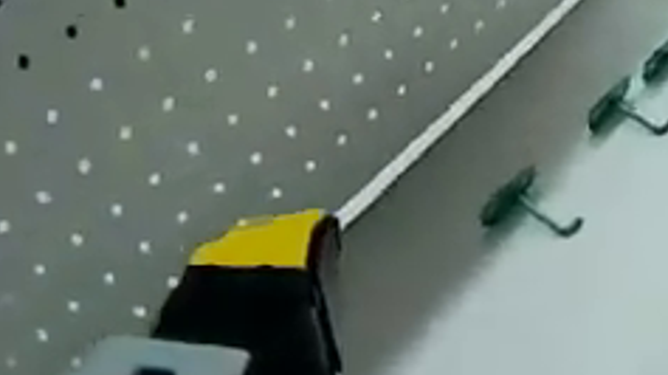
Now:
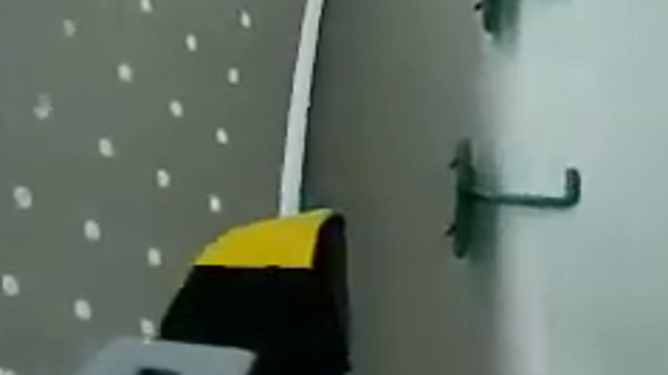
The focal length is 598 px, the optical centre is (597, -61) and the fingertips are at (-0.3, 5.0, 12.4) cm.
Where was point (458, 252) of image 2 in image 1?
[484, 223]
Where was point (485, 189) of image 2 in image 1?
[526, 199]
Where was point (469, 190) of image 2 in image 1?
[517, 195]
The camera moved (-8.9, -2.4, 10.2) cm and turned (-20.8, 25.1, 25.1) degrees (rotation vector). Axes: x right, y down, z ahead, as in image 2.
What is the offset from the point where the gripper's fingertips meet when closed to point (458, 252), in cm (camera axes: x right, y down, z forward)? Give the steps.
Same point in image 1: (484, 223)
Lens distortion: large, but it has little effect on this depth
With the camera's turn undone = (484, 223) rotated by (20.8, -25.1, -25.1) degrees = (307, 91)
Disparity in y = 91 - 252 = -161 px
Pixels from centre = 91 - (-61) = 152 px
Depth = (focal length * move down - pixels from centre * move ahead) / disparity = (598 * (-2.4) - 152 * 10.2) / (-161) = (-1435.2 - 1550.4) / (-161) = -2985.6 / (-161) = 18.5 cm
Right of the camera ≈ -4.9 cm
Down from the camera ≈ 10.9 cm
From the fingertips = (right, down, depth) - fingertips = (-4.9, 10.9, 18.5) - (-0.3, 5.0, 12.4) = (-4.6, 5.9, 6.1) cm
Is that point where the fingertips would close? no
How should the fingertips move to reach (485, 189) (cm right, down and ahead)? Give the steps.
Same point in image 1: (526, 199)
Lens distortion: too large to triangulate
Depth by eye ≈ 20.5 cm
Right of the camera ≈ -4.2 cm
Down from the camera ≈ 9.3 cm
From the fingertips = (right, down, depth) - fingertips = (-4.2, 9.3, 20.5) - (-0.3, 5.0, 12.4) = (-3.9, 4.3, 8.1) cm
Is that point where the fingertips would close? no
